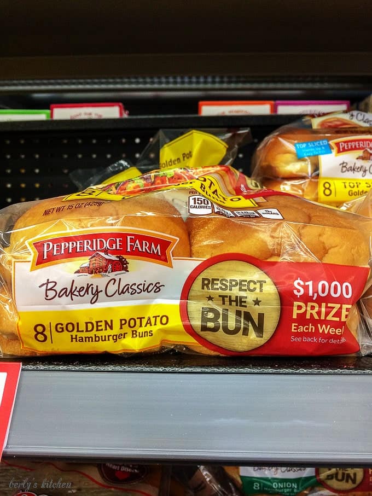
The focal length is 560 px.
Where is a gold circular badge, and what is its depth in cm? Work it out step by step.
Position in the image: (231, 305)
Edge pixels: (186, 280), (274, 330)
Size in pixels = √((274 - 186)² + (330 - 280)²) = 101 px
True size ≈ 5.7 cm
Depth = focal length · true size / size in pixels = 560 · 5.7 / 101 = 31.6 cm
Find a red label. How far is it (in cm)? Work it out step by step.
Position in the image: (265, 294)
Edge pixels: (180, 304), (354, 309)
Size in pixels = √((354 - 180)² + (309 - 304)²) = 174 px
True size ≈ 9.9 cm
Depth = focal length · true size / size in pixels = 560 · 9.9 / 174 = 31.9 cm
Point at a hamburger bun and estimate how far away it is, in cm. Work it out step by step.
Position in the image: (294, 186)
Edge pixels: (261, 181), (317, 190)
Size in pixels = √((317 - 261)² + (190 - 181)²) = 57 px
True size ≈ 4.6 cm
Depth = focal length · true size / size in pixels = 560 · 4.6 / 57 = 45.2 cm
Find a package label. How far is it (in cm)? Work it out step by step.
Position in the image: (176, 299)
Edge pixels: (12, 285), (349, 310)
Size in pixels = √((349 - 12)² + (310 - 285)²) = 338 px
True size ≈ 19.1 cm
Depth = focal length · true size / size in pixels = 560 · 19.1 / 338 = 31.6 cm
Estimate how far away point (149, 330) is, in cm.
31.6
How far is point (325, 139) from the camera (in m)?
0.45
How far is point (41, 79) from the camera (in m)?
0.53
